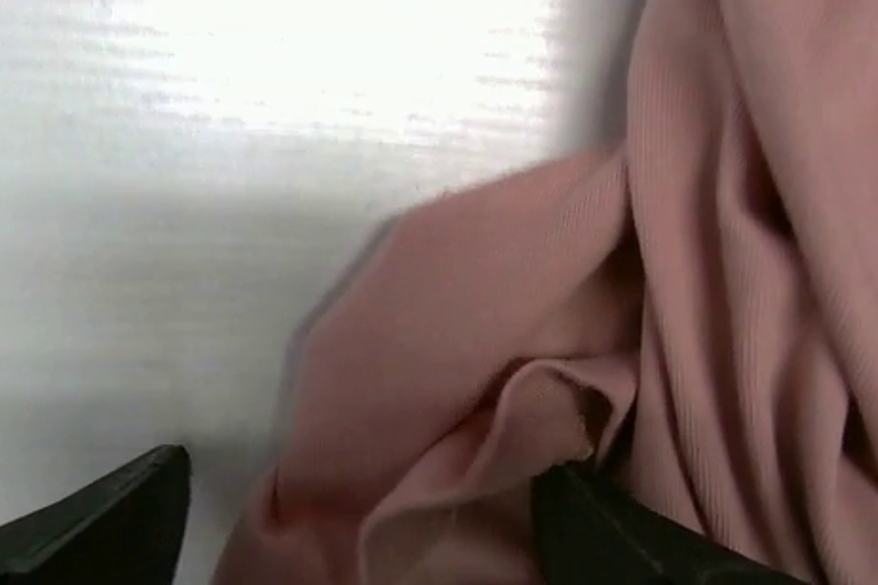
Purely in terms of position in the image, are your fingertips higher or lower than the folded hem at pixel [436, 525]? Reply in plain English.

In the image, the fingertips appear higher than the folded hem at pixel [436, 525].

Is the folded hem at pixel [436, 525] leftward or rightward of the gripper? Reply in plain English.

Should be right.

